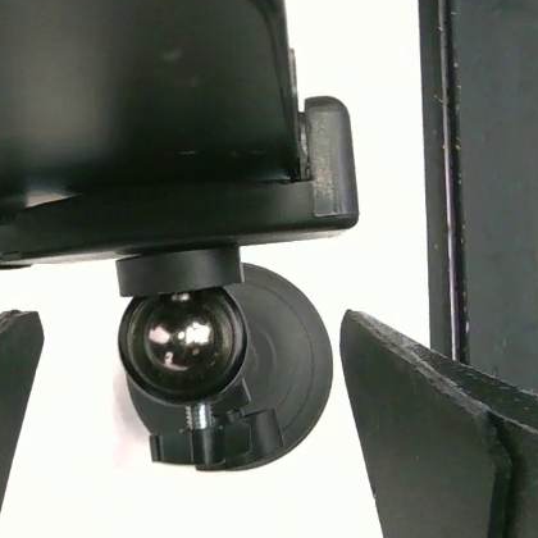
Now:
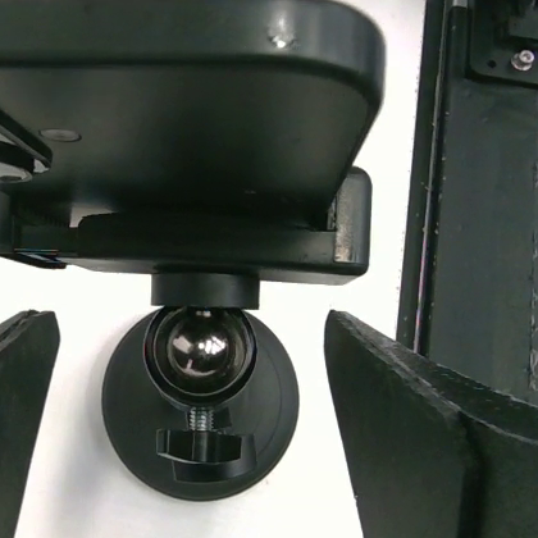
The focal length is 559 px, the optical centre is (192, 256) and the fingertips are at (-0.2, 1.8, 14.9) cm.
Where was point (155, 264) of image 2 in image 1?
[115, 251]
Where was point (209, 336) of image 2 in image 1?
[188, 322]
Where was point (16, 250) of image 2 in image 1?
out of view
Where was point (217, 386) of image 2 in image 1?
[206, 378]
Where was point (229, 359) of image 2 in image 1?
[216, 345]
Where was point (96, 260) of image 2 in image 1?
[48, 257]
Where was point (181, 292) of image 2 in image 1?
[147, 279]
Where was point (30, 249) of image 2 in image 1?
out of view
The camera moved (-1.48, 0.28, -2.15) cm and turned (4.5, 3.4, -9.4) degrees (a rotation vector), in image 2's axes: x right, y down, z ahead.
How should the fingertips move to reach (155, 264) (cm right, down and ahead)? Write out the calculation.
In image 1: (115, 251)
Lens distortion: small
Without the rotation = (115, 251) rotated by (-4.5, -3.4, 9.4) degrees = (79, 280)
Parallax in x = 79 - 155 = -76 px
Pixels from centre = 79 - 192 = -113 px
Depth = (focal length * move right - pixels from centre * move ahead) / parallax = (559 * (-1.48) - (-113) * (-2.15)) / (-76) = (-827.32 - 242.95) / (-76) = -1070.27 / (-76) = 14.1 cm
Right of the camera = (x - centre x) * depth / focal length = (155 - 192) * 14.1 / 559 = -0.9 cm
Down from the camera = (y - centre y) * depth / focal length = (264 - 256) * 14.1 / 559 = 0.2 cm
From the fingertips = (right, down, depth) - fingertips = (-0.9, 0.2, 14.1) - (-0.2, 1.8, 14.9) = (-0.7, -1.6, -0.8) cm
Between the fingers? maybe
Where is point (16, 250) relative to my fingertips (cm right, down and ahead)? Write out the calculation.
In image 1: out of view, so can't triangulate
Estimated depth: about 13.3 cm
Right of the camera = (x - centre x) * depth / focal length = (16 - 192) * 13.3 / 559 = -4.2 cm
Down from the camera = (y - centre y) * depth / focal length = (250 - 256) * 13.3 / 559 = -0.1 cm
From the fingertips = (right, down, depth) - fingertips = (-4.2, -0.1, 13.3) - (-0.2, 1.8, 14.9) = (-4.0, -1.9, -1.6) cm
Between the fingers? no
